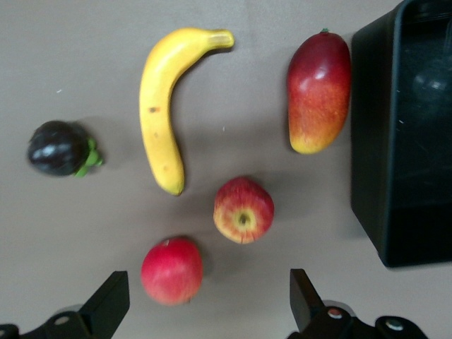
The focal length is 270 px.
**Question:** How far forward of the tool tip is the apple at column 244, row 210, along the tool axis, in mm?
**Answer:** 132 millimetres.

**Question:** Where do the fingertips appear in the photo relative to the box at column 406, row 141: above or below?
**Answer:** Below.

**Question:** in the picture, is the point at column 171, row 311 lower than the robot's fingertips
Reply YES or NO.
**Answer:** YES.

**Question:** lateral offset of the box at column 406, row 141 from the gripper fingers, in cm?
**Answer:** Right 22.5 centimetres.

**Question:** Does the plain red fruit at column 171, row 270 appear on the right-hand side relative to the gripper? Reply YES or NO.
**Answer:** NO.

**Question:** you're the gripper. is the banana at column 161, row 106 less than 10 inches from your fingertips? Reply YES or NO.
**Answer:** YES.

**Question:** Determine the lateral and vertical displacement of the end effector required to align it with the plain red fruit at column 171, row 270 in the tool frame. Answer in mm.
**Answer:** Left 57 millimetres / down 65 millimetres.

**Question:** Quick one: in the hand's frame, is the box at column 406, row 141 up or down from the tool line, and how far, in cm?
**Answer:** Up 8.5 centimetres.

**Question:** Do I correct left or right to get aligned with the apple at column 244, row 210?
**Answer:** Right.

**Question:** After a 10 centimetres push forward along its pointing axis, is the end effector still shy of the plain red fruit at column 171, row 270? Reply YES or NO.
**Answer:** YES.

